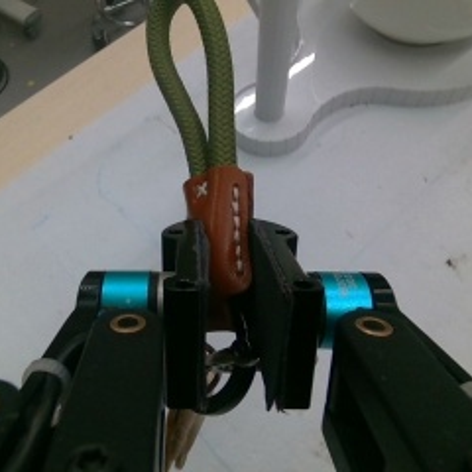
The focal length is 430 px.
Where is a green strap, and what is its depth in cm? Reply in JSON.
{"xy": [209, 148], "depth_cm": 9.9}
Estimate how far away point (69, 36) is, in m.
1.358
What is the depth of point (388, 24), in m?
0.281
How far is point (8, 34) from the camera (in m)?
1.396
